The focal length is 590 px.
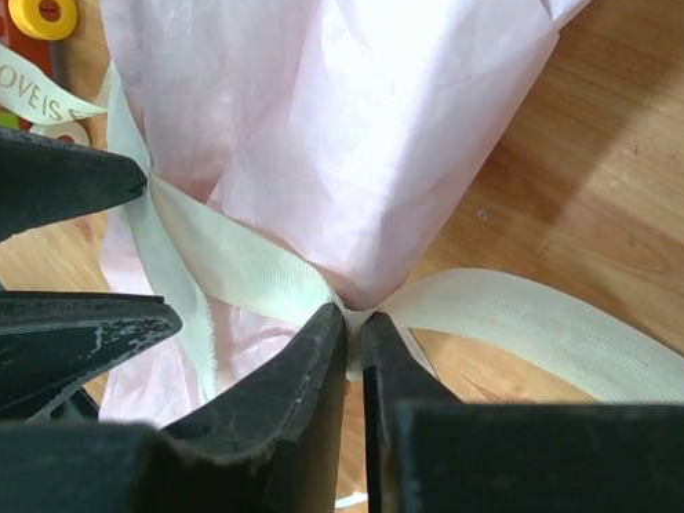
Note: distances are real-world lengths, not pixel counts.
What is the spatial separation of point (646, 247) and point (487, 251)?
0.147 ft

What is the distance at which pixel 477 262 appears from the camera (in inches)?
6.97

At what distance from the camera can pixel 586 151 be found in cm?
14.8

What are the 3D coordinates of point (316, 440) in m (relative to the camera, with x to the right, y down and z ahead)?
(-0.004, 0.029, 0.093)

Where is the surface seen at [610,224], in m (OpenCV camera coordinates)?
(0.069, -0.008, 0.148)

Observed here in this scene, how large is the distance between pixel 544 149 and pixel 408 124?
2.34 inches

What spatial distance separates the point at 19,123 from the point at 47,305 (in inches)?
7.90

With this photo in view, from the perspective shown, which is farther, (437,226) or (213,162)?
(213,162)

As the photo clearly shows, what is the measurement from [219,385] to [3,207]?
3.30 inches

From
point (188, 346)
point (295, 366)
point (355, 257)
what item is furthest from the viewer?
point (188, 346)

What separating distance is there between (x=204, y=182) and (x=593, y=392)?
4.89 inches

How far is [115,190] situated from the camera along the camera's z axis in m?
0.189

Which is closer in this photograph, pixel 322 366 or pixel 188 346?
pixel 322 366

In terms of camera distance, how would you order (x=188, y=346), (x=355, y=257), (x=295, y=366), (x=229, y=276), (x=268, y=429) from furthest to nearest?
(x=188, y=346) → (x=229, y=276) → (x=355, y=257) → (x=295, y=366) → (x=268, y=429)

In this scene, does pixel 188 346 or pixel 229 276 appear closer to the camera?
pixel 229 276

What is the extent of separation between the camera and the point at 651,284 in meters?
0.145

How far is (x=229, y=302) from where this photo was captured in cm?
16.8

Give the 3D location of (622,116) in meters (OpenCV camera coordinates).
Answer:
(0.069, -0.034, 0.140)

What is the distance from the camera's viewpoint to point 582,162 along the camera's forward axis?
0.149 m

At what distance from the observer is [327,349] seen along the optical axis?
0.113 metres

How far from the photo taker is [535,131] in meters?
0.156

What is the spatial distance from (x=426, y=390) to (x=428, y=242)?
0.054m

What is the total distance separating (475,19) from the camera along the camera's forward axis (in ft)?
0.333
